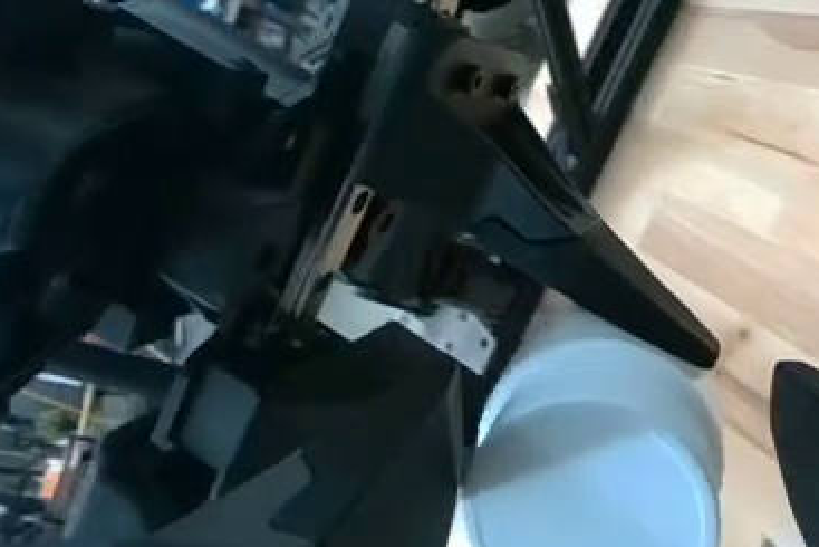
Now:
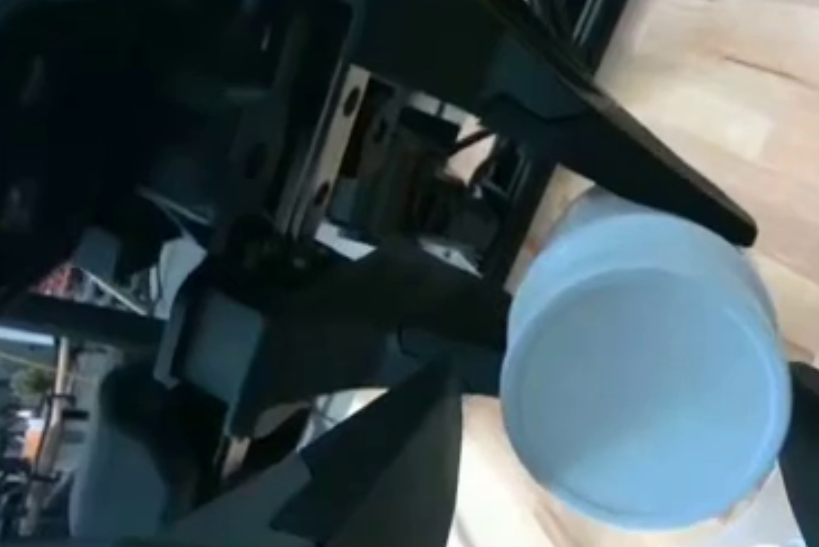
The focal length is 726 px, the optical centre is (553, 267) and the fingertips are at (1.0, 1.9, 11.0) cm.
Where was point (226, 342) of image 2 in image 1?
[222, 414]
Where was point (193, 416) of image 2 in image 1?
[180, 482]
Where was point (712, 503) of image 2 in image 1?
out of view
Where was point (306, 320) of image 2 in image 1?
[297, 400]
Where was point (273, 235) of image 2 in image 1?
[276, 316]
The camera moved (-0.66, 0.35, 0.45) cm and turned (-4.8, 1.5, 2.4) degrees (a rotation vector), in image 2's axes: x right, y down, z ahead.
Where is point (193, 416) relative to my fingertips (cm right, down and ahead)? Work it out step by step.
Same point in image 1: (180, 482)
Lens distortion: small
With the camera's turn undone = (180, 482) rotated by (4.8, -1.5, -2.4) degrees = (172, 435)
Parallax in x = 172 - 193 = -21 px
Pixels from centre = 172 - 553 = -381 px
Depth = (focal length * move right - pixels from centre * move ahead) / parallax = (726 * (-0.66) - (-381) * 0.45) / (-21) = (-479.16 - (-171.45)) / (-21) = -307.71 / (-21) = 14.7 cm
Right of the camera = (x - centre x) * depth / focal length = (193 - 553) * 14.7 / 726 = -7.3 cm
Down from the camera = (y - centre y) * depth / focal length = (416 - 267) * 14.7 / 726 = 3.0 cm
Offset = (right, down, depth) - fingertips = (-7.3, 3.0, 14.7) - (1.0, 1.9, 11.0) = (-8.3, 1.1, 3.7) cm
Would closing now pinch that exact spot? no
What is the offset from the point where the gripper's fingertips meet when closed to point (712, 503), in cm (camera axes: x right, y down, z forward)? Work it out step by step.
Same point in image 1: out of view, so can't triangulate
Depth by eye ≈ 9.4 cm
Right of the camera = (x - centre x) * depth / focal length = (712 - 553) * 9.4 / 726 = 2.1 cm
Down from the camera = (y - centre y) * depth / focal length = (503 - 267) * 9.4 / 726 = 3.1 cm
Offset = (right, down, depth) - fingertips = (2.1, 3.1, 9.4) - (1.0, 1.9, 11.0) = (1.1, 1.2, -1.6) cm
Would closing now pinch that exact spot? yes
